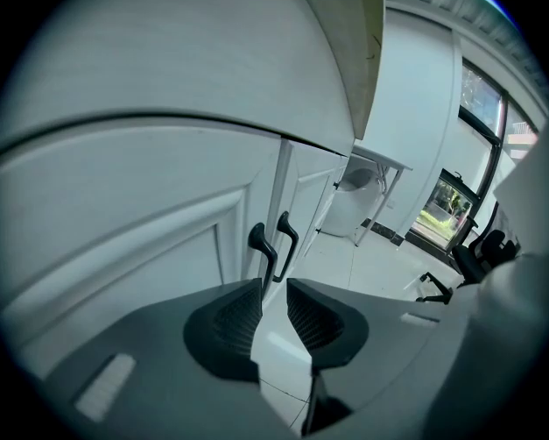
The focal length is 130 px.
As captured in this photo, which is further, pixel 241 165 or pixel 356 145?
pixel 356 145

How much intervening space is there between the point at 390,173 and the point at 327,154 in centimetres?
109.3

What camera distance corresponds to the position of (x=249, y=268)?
0.445 feet

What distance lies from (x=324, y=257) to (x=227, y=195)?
991mm

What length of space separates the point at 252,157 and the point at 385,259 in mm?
1437

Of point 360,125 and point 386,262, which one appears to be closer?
point 360,125

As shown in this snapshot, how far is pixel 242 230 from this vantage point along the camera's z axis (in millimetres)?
92

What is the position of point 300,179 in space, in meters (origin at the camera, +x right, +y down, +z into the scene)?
(0.028, -0.043, 0.134)

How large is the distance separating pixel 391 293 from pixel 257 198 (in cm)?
118.1

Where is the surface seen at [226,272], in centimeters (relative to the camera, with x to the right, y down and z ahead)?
(-3.9, 4.3, 10.1)

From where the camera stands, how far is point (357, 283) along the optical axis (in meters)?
0.76

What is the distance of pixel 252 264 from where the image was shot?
136 millimetres

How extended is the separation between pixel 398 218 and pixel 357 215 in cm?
71.8

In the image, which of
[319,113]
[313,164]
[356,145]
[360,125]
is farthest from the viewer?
[356,145]

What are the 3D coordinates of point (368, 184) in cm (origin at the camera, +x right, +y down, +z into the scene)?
(70.7, -26.6, 85.0)

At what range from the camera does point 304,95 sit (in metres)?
0.07

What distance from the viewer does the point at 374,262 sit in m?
0.94

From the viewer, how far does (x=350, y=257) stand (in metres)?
0.96

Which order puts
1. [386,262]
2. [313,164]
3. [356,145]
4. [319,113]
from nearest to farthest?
[319,113] → [313,164] → [356,145] → [386,262]

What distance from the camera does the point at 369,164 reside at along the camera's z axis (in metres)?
0.98

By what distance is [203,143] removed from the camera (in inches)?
1.61

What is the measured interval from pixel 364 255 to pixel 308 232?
0.94 m

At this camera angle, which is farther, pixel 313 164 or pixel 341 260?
pixel 341 260
